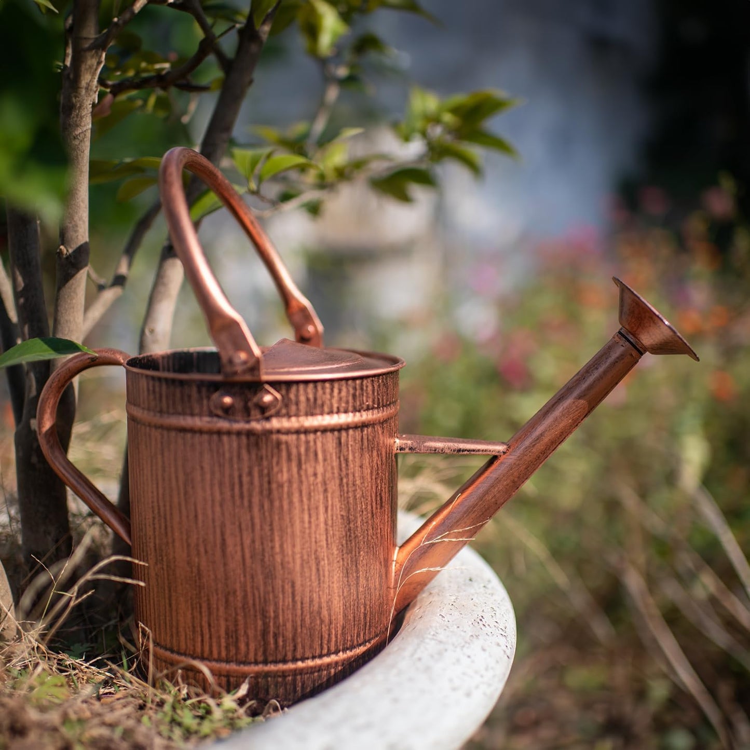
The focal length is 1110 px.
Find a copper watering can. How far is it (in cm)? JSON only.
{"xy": [294, 476], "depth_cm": 64.2}
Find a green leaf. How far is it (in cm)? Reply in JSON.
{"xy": [478, 106], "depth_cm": 82.7}
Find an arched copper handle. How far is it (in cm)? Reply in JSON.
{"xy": [204, 277], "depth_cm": 60.6}
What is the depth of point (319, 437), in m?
0.645
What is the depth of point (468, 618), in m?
0.691
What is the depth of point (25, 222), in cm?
73.9
